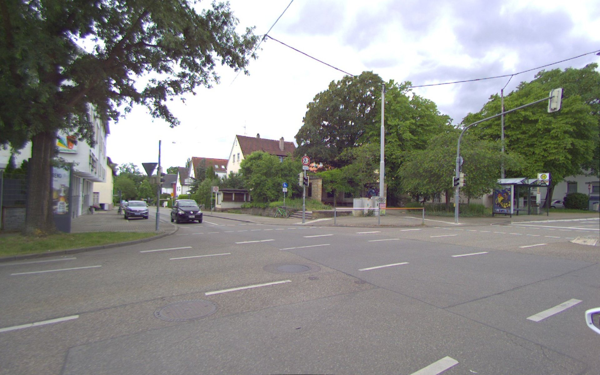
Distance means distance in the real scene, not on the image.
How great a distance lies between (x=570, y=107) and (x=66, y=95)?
36508mm

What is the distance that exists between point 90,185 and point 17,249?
134 ft

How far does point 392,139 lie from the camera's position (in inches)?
1325

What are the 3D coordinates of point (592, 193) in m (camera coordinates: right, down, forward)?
(29.31, 0.42, 31.12)

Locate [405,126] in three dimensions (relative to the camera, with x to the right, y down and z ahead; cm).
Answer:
(1173, -691, 3500)

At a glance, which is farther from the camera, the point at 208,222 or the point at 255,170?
the point at 255,170

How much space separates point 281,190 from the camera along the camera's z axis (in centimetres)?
2926

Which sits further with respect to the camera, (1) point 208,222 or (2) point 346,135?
(2) point 346,135

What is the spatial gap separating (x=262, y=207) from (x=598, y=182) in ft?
134

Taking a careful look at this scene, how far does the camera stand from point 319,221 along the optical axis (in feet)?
61.1

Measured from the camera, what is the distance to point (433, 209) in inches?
937

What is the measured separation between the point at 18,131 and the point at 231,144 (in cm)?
4495

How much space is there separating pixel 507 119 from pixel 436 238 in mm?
26606

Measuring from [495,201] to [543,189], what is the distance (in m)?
19.6

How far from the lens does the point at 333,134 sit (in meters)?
40.0

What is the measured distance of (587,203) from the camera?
31309 millimetres

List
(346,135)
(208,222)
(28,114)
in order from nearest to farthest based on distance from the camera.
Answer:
(28,114)
(208,222)
(346,135)

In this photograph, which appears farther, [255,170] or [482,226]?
[255,170]

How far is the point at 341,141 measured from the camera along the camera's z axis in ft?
124

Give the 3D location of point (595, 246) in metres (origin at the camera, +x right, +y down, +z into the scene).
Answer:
(8.55, 1.58, 8.98)

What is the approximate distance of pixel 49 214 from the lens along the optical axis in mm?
9392

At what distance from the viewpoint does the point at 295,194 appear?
33.9 m

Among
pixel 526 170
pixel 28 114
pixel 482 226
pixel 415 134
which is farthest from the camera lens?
pixel 415 134
